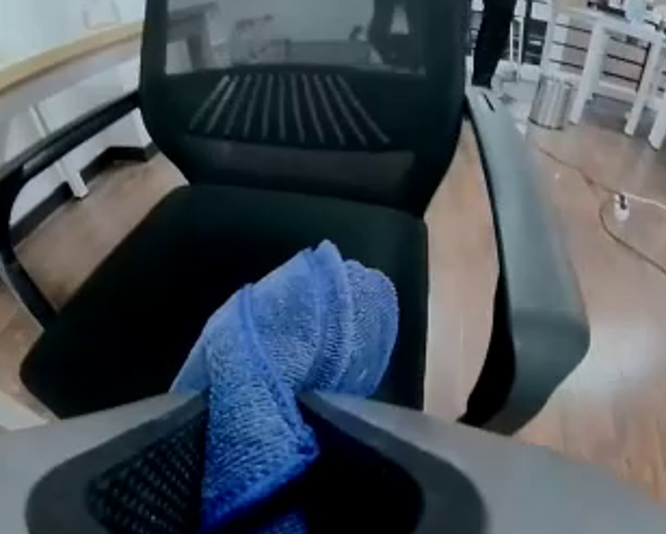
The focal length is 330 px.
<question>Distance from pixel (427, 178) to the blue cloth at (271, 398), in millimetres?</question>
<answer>roughly 403 mm</answer>
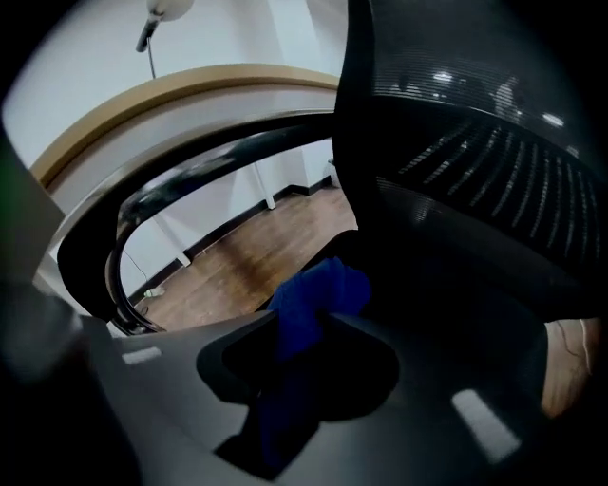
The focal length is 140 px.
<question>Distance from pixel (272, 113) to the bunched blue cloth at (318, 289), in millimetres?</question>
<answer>roughly 159 mm</answer>
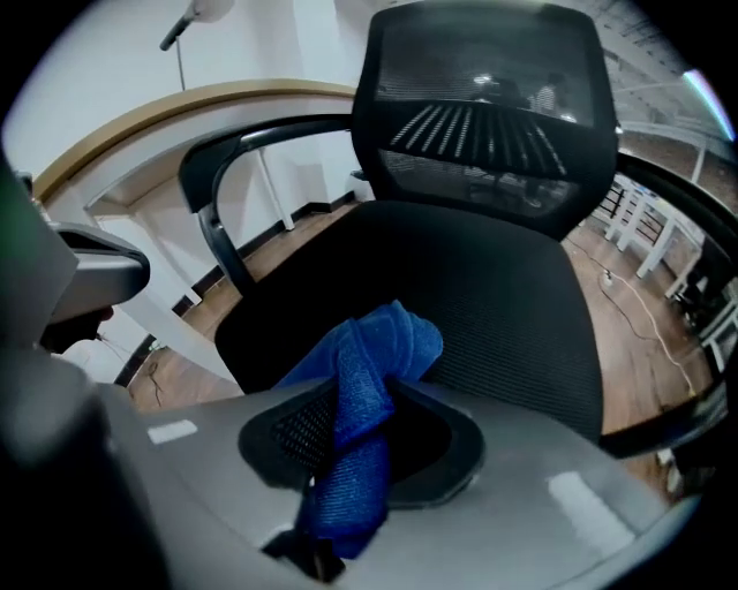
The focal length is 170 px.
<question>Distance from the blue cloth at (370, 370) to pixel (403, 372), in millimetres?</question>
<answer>roughly 22 mm</answer>
